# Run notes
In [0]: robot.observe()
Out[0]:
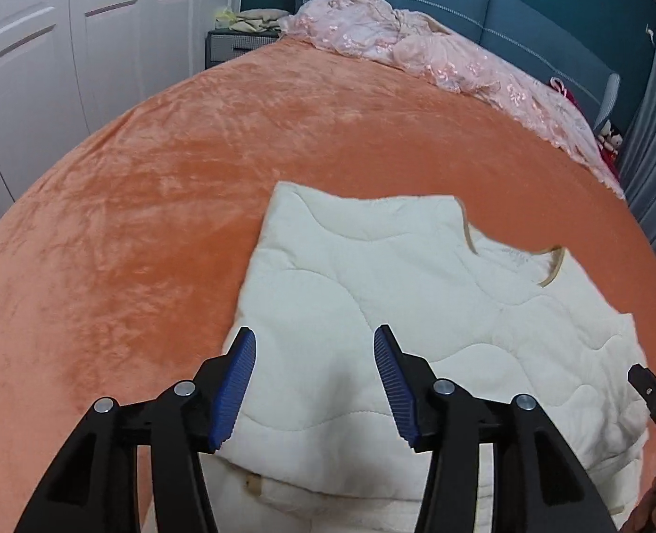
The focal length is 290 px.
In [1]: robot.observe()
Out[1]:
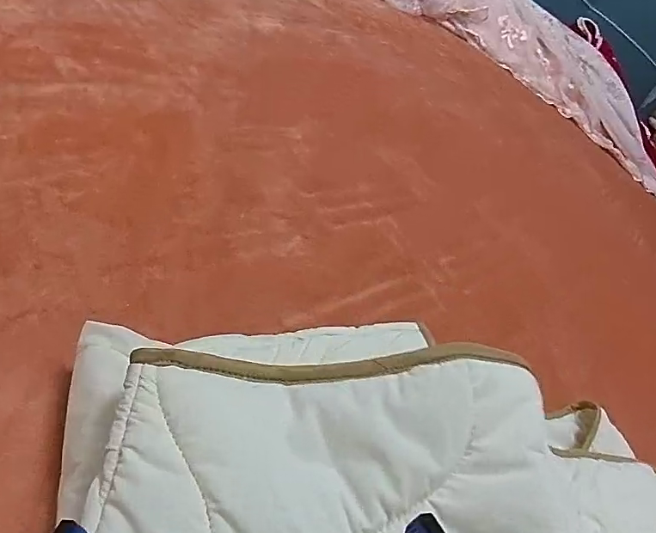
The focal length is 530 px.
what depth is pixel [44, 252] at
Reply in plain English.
Roughly 0.258 m from the viewpoint.
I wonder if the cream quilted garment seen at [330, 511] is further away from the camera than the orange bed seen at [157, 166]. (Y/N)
N
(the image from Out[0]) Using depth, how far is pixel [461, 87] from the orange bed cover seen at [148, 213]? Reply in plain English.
About 1.062 m, straight-line.
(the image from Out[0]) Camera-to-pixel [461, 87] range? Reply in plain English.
Somewhere near 0.825 m.
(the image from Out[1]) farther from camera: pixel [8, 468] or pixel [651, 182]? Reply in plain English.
Probably pixel [651, 182].
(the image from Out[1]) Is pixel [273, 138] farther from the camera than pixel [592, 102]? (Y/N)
N
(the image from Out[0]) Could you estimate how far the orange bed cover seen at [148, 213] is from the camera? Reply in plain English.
Somewhere near 0.241 m.
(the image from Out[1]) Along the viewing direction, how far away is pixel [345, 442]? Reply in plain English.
It's 0.177 m away.
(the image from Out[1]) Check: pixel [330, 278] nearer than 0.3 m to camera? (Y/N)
N
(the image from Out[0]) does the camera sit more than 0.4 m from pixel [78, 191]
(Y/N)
N
